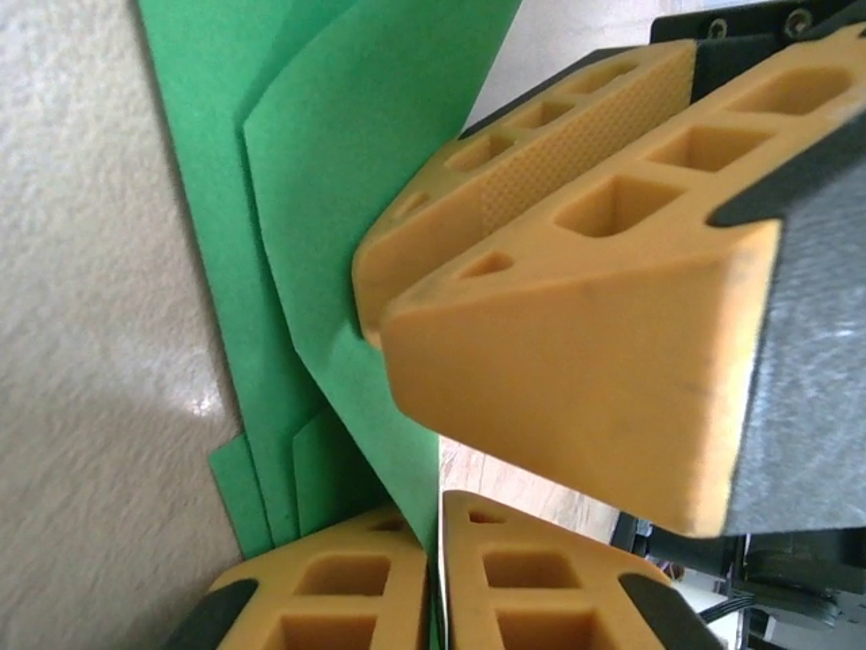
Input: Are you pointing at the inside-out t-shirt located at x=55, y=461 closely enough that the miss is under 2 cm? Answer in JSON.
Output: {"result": null}
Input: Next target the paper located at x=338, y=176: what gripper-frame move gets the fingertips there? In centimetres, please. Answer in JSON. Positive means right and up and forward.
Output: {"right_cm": -1.3, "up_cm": 5.8, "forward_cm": 0.4}
